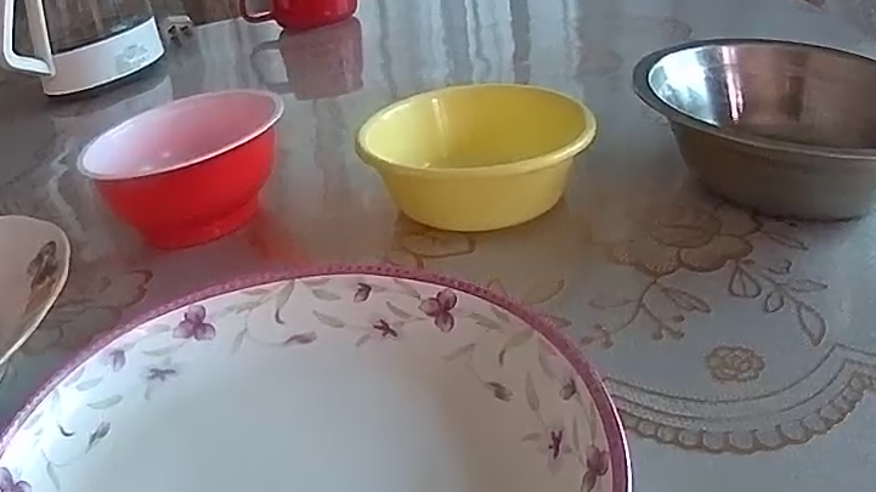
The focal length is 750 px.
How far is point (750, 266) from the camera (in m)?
0.31
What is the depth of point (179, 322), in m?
0.27
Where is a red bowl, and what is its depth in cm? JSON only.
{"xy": [186, 170], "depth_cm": 32.0}
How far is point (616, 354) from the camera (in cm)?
26.8
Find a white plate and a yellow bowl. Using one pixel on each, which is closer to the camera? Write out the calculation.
White plate: pixel (389, 465), depth: about 22.6 cm
Yellow bowl: pixel (436, 170), depth: about 31.3 cm
Depths: 22.6 < 31.3
Answer: white plate
